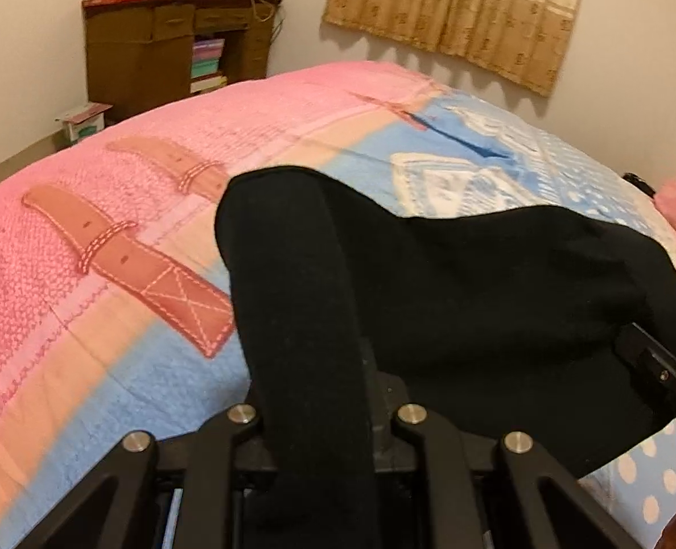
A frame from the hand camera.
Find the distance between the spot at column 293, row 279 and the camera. Depth: 9.2 centimeters.
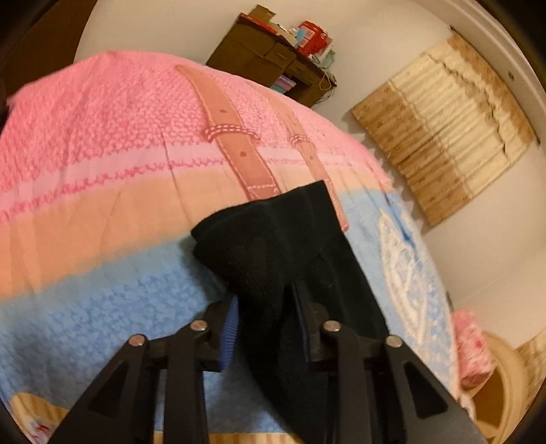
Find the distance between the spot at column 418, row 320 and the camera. Depth: 32.6 centimeters.
